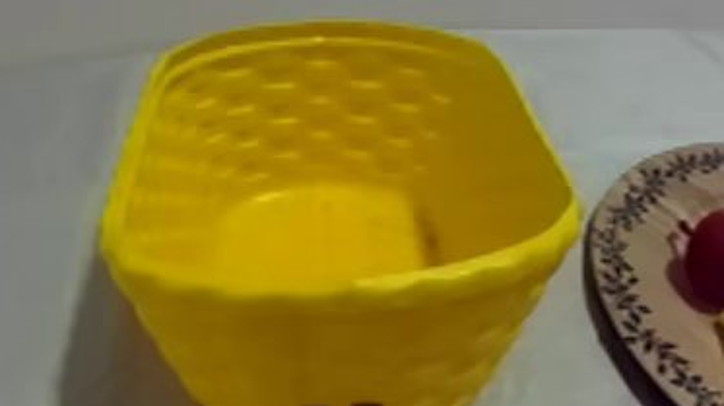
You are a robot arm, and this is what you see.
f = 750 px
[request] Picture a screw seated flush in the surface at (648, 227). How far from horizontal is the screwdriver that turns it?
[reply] Approx. 86°
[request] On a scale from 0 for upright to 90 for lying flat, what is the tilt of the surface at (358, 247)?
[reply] Approx. 88°
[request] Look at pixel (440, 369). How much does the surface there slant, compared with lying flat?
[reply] Approx. 83°
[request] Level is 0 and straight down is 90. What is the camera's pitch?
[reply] Approx. 37°
